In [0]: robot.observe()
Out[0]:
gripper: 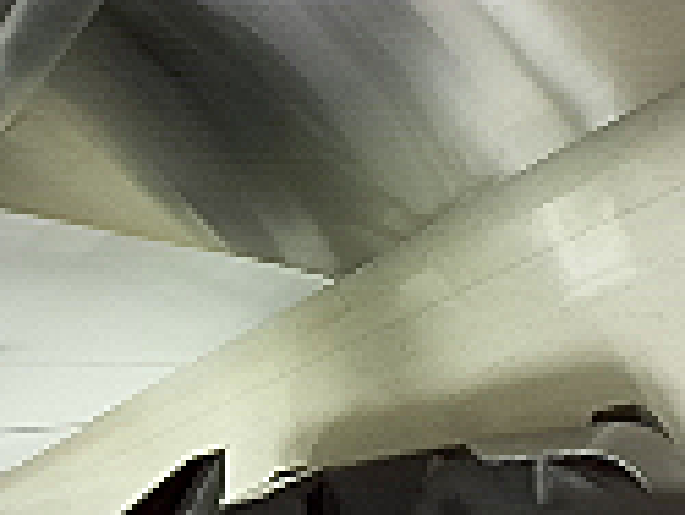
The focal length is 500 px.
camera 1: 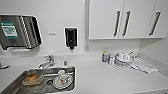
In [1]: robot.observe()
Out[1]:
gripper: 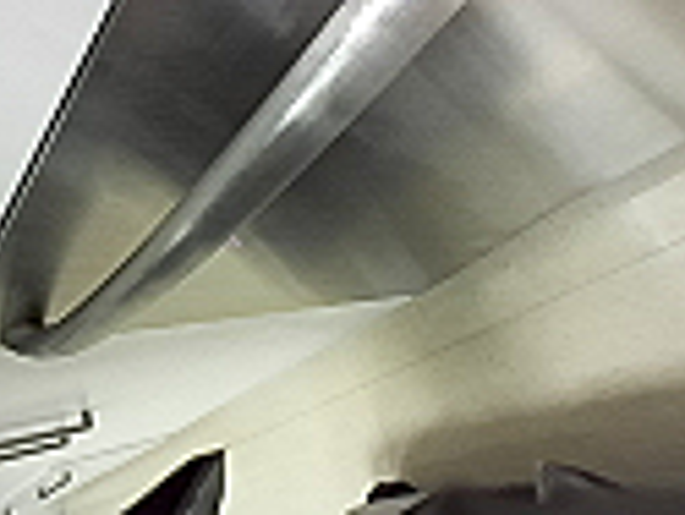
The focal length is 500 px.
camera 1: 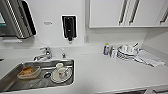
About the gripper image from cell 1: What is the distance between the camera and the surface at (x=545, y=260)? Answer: 0.861 m.
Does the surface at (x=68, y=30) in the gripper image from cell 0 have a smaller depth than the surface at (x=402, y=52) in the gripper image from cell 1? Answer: No.
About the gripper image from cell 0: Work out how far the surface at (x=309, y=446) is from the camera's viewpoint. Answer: 1.017 m.
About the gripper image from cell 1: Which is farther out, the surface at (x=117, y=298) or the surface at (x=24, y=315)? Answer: The surface at (x=24, y=315).
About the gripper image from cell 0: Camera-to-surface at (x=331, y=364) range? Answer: 1.024 m.
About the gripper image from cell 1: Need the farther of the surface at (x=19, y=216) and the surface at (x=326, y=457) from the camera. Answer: The surface at (x=326, y=457).
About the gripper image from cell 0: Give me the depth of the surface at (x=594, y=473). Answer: 0.480 m.
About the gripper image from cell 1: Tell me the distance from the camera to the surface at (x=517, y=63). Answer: 0.330 m.
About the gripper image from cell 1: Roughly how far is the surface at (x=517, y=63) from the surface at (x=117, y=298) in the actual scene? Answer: 0.286 m.
